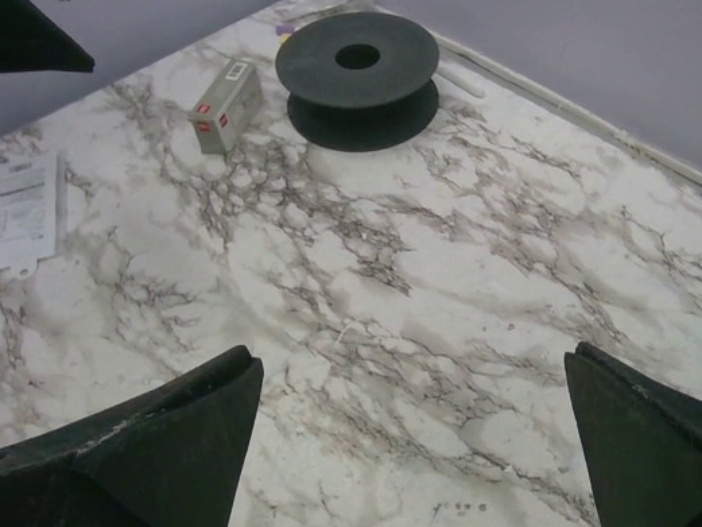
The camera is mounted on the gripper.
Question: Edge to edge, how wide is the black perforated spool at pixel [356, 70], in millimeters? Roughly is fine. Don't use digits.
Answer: one hundred seventy-four millimetres

